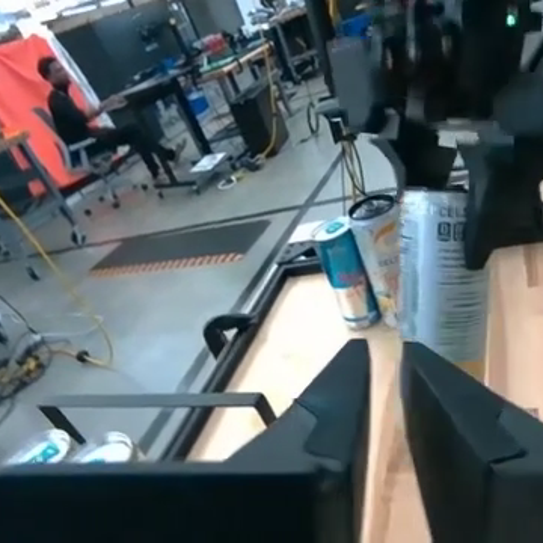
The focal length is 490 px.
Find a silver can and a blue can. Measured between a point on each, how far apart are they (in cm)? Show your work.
Silver can: pixel (442, 315), depth ≈ 29.8 cm
Blue can: pixel (341, 263), depth ≈ 56.6 cm
Gap across the image ≈ 7.2 cm
Depth gap = 56.6 − 29.8 = 26.8 cm
Distance = √(gap across the image² + depth gap²) = √(7.2² + 26.8²) = 27.8 cm
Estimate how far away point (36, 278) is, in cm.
370.8
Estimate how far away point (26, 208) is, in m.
4.169
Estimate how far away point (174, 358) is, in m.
2.256
